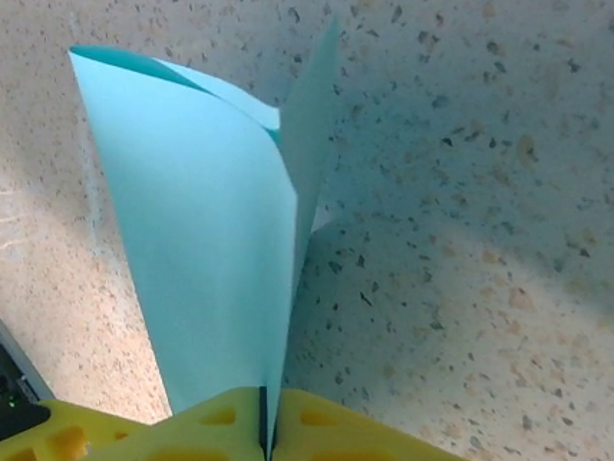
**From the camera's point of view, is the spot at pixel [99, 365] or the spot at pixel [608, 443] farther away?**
From the camera's viewpoint, the farther of the spot at pixel [608, 443] and the spot at pixel [99, 365] is the spot at pixel [99, 365].

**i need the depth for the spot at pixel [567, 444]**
From the lens, the spot at pixel [567, 444] is about 11.6 cm away.

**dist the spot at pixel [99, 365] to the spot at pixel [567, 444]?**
Measured point to point, the spot at pixel [99, 365] and the spot at pixel [567, 444] are 27.5 cm apart.

